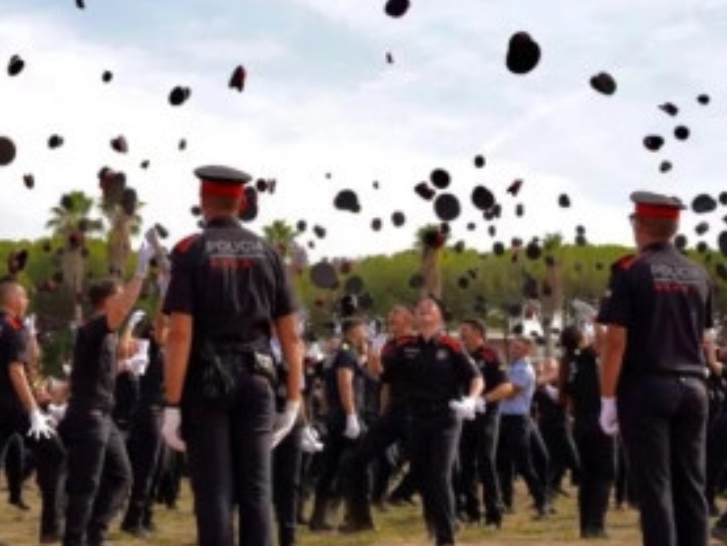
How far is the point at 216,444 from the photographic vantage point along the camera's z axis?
7225mm

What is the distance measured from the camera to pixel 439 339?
511 inches

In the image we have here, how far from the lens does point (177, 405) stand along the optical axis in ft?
23.7

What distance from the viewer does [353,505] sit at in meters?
15.7

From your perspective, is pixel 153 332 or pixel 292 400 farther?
pixel 153 332

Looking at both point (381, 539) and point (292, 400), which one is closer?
point (292, 400)

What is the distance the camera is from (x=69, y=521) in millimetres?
11294

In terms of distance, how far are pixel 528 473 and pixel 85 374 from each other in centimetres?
786

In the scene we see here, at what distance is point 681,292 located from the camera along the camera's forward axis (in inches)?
323

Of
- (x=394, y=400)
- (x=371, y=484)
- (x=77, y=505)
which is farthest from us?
(x=371, y=484)

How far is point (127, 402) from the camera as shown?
16.3 metres

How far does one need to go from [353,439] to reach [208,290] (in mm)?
8094

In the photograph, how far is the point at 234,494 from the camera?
7340 millimetres

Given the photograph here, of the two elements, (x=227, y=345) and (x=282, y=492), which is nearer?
(x=227, y=345)

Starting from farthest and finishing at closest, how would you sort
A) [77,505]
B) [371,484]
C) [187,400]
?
1. [371,484]
2. [77,505]
3. [187,400]

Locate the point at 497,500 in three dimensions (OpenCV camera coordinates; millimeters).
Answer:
(1370, 2354, 16956)

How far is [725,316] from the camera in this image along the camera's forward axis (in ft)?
217

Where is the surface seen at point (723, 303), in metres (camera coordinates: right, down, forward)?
(15.40, 1.25, 70.84)

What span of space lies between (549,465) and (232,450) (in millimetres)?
14014

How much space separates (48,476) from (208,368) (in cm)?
677

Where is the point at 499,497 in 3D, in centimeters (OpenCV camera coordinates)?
(151, 251, 1832)

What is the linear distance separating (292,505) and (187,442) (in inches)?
215

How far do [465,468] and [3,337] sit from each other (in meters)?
6.81
